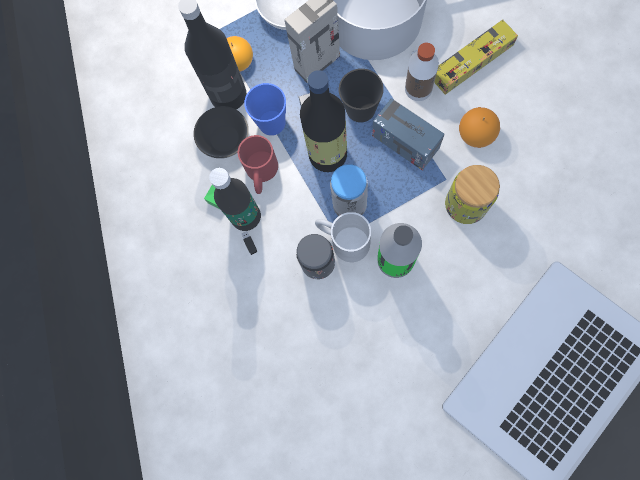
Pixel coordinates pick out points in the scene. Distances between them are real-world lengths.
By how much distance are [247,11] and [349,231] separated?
525mm

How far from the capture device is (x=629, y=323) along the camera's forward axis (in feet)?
3.505

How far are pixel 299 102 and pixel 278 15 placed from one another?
0.201 meters

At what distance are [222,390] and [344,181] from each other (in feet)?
1.437

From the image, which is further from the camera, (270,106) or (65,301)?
(270,106)

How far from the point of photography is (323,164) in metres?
1.137

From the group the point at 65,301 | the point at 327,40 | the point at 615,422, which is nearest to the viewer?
the point at 65,301

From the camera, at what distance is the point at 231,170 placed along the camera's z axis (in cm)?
119.3

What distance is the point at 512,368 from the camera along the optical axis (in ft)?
3.488

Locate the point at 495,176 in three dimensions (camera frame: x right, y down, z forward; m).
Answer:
(0.301, -0.109, 1.035)

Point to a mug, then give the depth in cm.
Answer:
[348,235], 114.2 cm

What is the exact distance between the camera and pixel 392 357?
1092 millimetres

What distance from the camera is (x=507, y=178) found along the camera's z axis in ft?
3.788

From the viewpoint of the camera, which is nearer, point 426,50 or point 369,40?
point 426,50

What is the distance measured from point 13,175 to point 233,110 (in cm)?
136.7

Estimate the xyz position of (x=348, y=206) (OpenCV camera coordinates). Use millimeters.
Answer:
(50, -59, 1057)

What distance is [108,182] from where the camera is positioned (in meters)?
1.203

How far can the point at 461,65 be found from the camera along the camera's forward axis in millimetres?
1174
